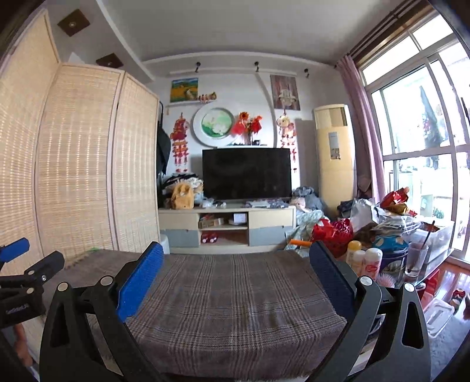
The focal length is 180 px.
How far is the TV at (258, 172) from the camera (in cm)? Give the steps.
Actual span ≈ 107.3 cm
Opposite edges: (202, 174), (290, 172)
Apparent span = √((290 − 202)² + (174 − 172)²) = 88 px
Distance from the camera = focal length × actual span / apparent span = 180 × 107.3 / 88 = 219.5 cm
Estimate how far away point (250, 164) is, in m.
2.15
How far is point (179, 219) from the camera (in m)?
1.75
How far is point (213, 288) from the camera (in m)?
0.48
